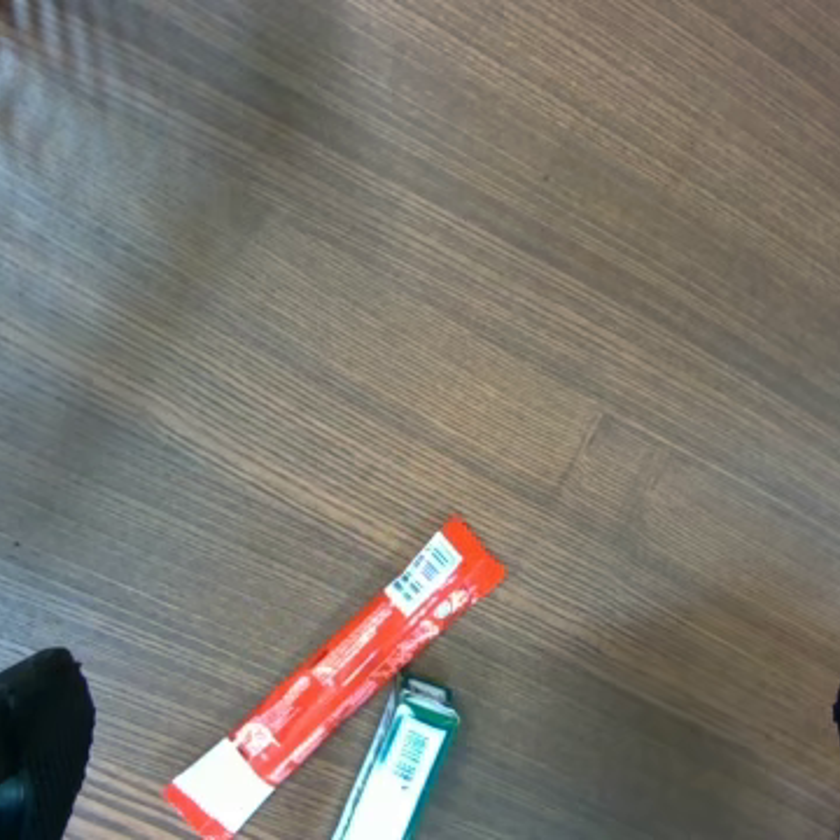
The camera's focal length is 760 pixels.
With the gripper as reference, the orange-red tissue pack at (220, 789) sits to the left.
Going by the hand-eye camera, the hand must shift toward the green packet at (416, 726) down.
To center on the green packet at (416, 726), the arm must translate left.
